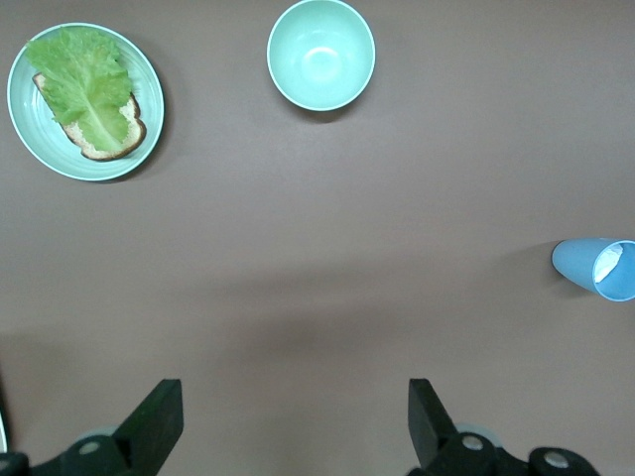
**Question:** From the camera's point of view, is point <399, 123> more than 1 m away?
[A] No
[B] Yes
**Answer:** A

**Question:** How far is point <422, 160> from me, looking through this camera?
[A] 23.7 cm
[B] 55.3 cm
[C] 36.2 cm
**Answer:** B

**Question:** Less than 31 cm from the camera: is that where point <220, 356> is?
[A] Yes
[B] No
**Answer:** B

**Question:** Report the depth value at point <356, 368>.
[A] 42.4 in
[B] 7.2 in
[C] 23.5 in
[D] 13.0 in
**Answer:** C

